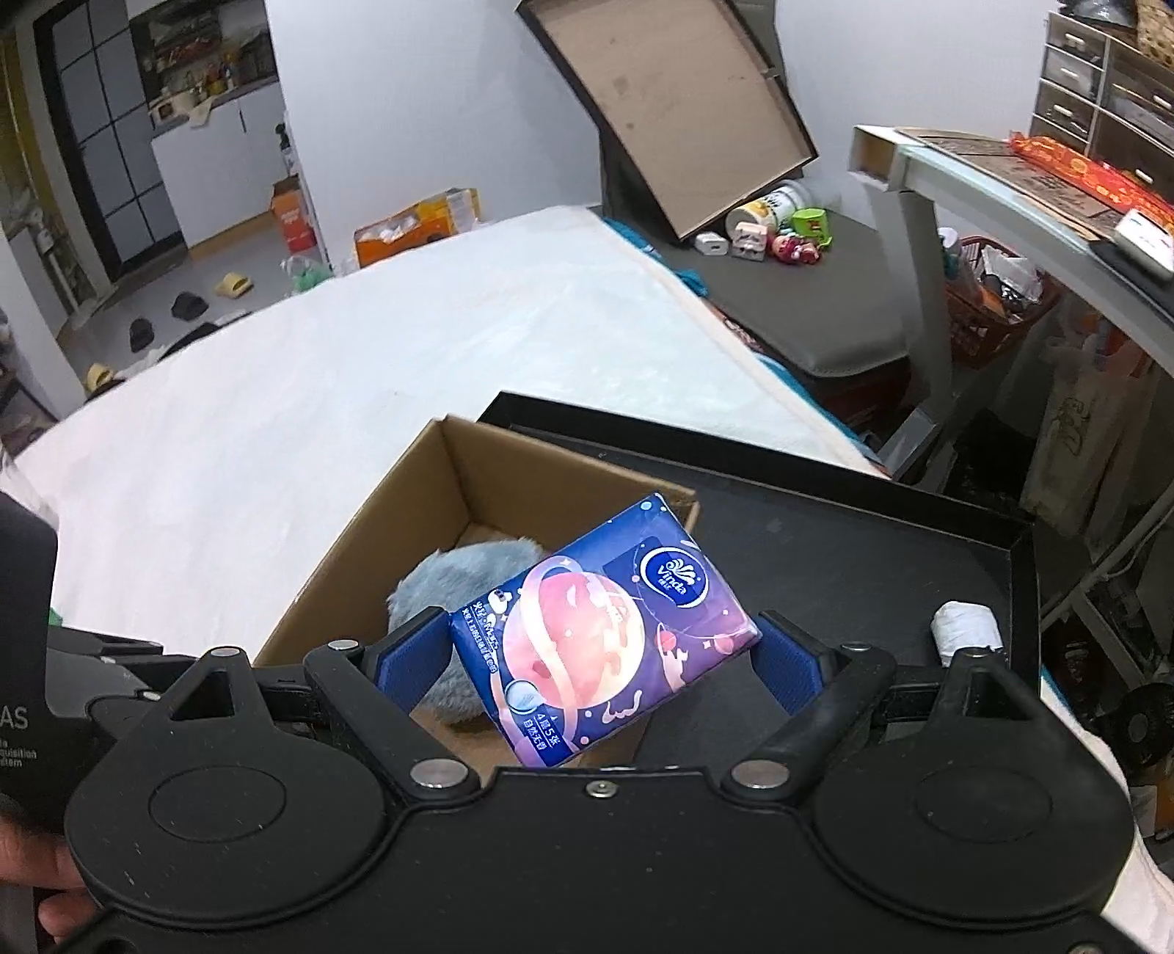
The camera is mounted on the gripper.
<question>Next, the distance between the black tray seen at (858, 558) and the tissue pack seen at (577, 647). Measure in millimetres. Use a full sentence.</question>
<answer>The actual distance between the black tray seen at (858, 558) and the tissue pack seen at (577, 647) is close to 277 millimetres.</answer>
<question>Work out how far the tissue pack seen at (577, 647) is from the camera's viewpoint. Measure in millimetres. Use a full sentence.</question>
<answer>The tissue pack seen at (577, 647) is at a depth of 118 millimetres.</answer>
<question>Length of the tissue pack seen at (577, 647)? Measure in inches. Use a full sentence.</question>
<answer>Judging from the image, the tissue pack seen at (577, 647) is about 2.4 inches long.</answer>
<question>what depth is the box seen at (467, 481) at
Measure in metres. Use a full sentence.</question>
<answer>The estimated depth of the box seen at (467, 481) from the camera is 0.327 metres.</answer>
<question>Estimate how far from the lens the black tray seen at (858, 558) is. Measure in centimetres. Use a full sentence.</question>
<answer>From the lens, the black tray seen at (858, 558) is about 33.2 centimetres away.</answer>
